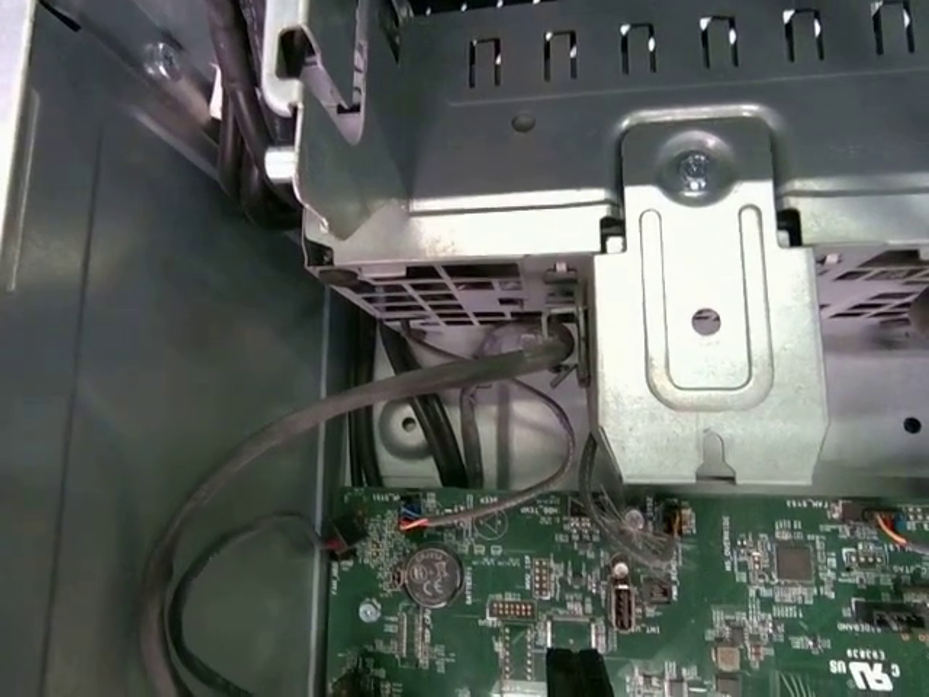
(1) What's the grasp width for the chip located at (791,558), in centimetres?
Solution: 1.2 centimetres
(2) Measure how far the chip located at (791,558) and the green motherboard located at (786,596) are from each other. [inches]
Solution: 0.5 inches
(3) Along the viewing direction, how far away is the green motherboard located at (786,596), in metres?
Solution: 0.189 metres
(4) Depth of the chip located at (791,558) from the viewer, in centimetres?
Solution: 19.0 centimetres
